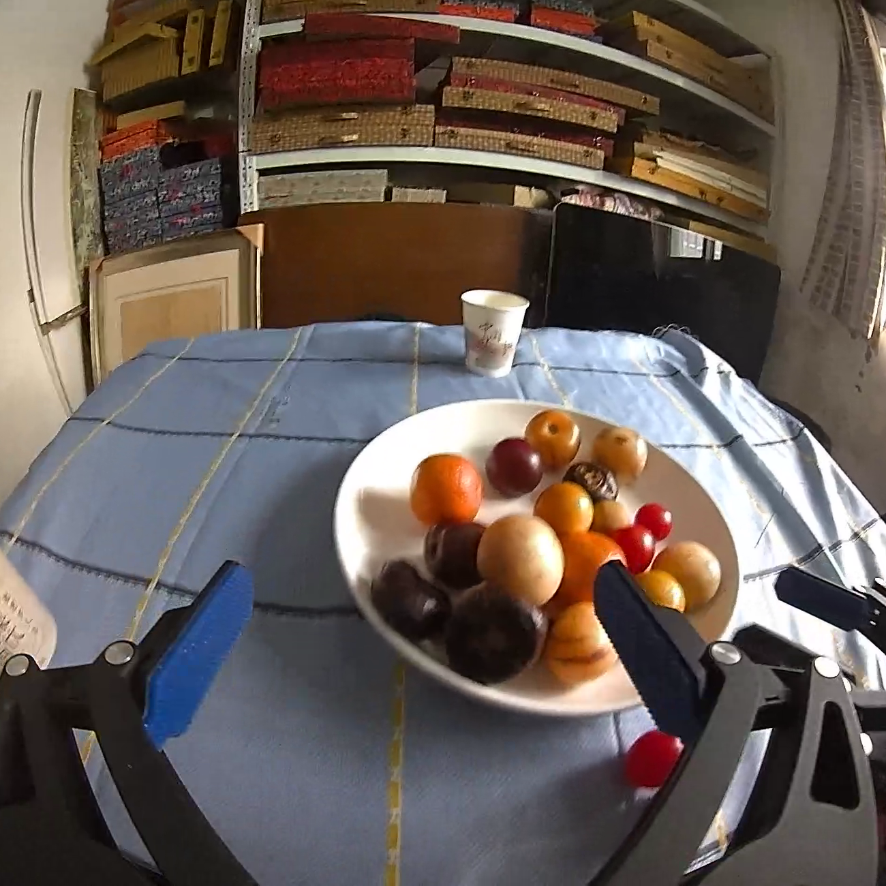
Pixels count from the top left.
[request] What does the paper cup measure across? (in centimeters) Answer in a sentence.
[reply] From the image, the width of the paper cup is estimated at 6.2 cm.
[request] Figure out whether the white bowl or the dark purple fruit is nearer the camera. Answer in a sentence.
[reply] Looking at the dark purple fruit and the white bowl, the camera sits closer to the dark purple fruit.
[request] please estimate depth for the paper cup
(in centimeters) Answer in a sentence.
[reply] The distance from the camera to the paper cup is 42.6 cm.
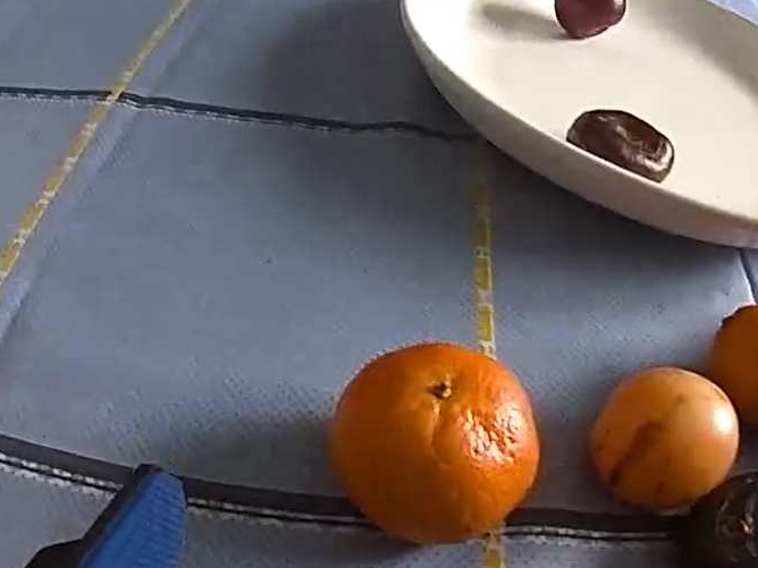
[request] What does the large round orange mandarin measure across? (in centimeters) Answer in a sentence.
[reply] From the image, the width of the large round orange mandarin is estimated at 4.6 cm.
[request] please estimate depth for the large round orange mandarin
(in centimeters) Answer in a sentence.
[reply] The distance from the camera to the large round orange mandarin is 14.0 cm.
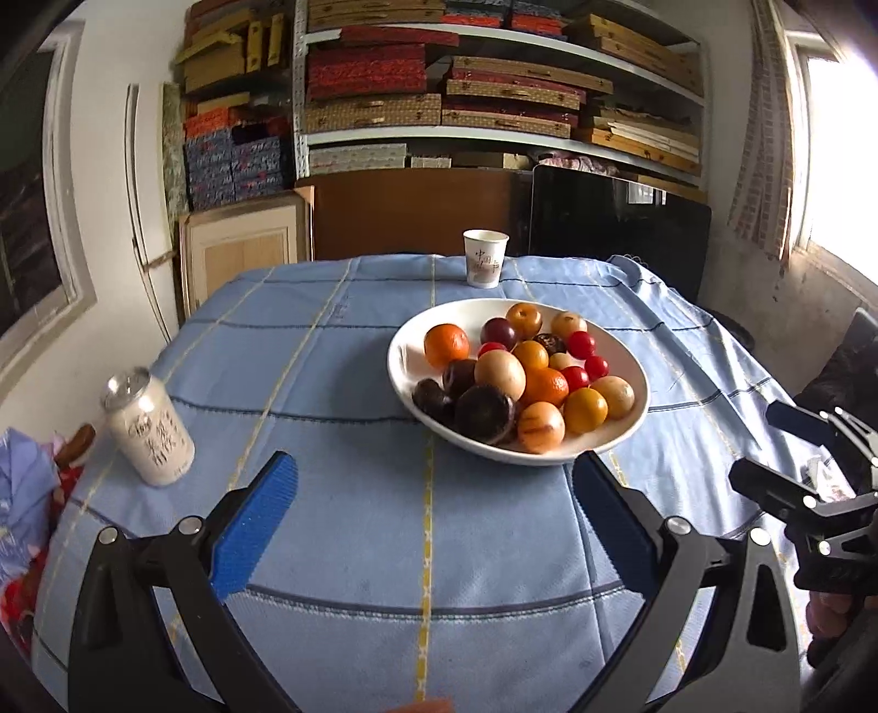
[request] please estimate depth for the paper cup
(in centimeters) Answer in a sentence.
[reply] The distance from the camera to the paper cup is 50.3 cm.
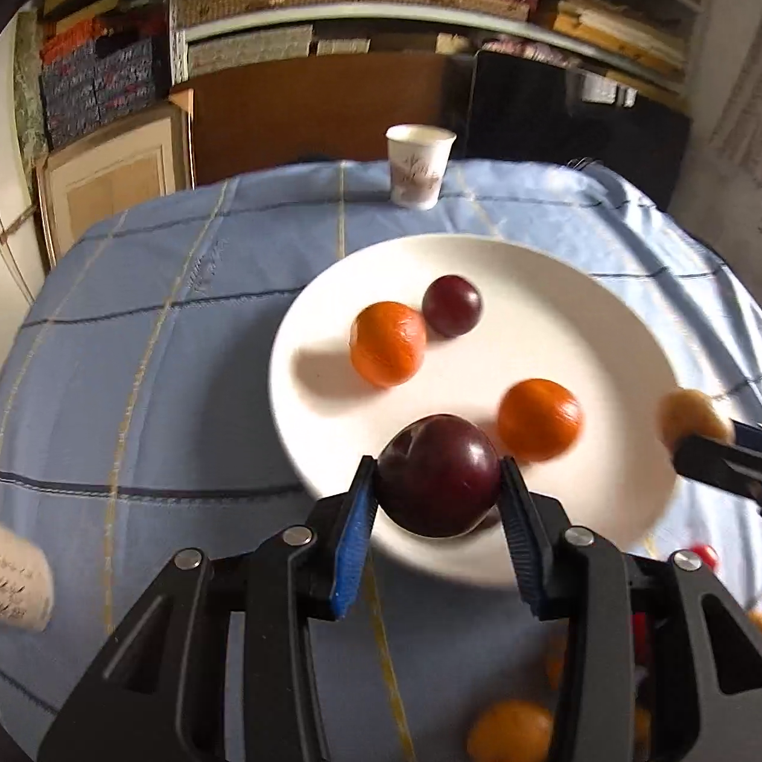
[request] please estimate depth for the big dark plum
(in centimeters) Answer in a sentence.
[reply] The distance from the camera to the big dark plum is 9.9 cm.
